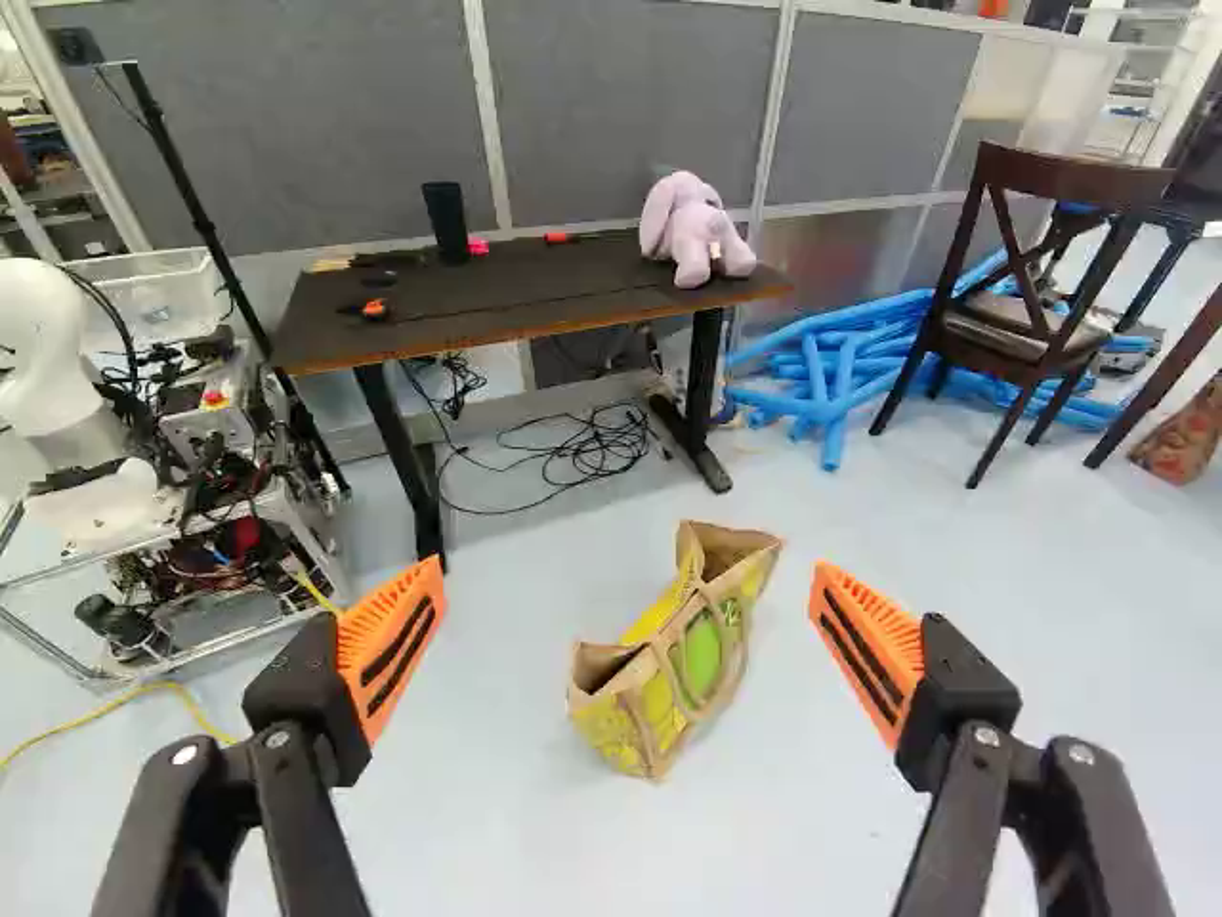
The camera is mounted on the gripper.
Prompt: Estimate the stuffed toy's real width, not how big it looks in the image.
[1] 14.4 centimetres
[2] 29.4 centimetres
[3] 10.0 centimetres
[4] 20.6 centimetres
Response: 4

Prompt: What's the range from the camera to the stuffed toy?
[1] 98.3 centimetres
[2] 50.6 centimetres
Response: 1

Prompt: I'd like the distance from the camera to the dark table.
[1] 168.5 centimetres
[2] 572.4 centimetres
[3] 310.5 centimetres
[4] 91.4 centimetres
Response: 4

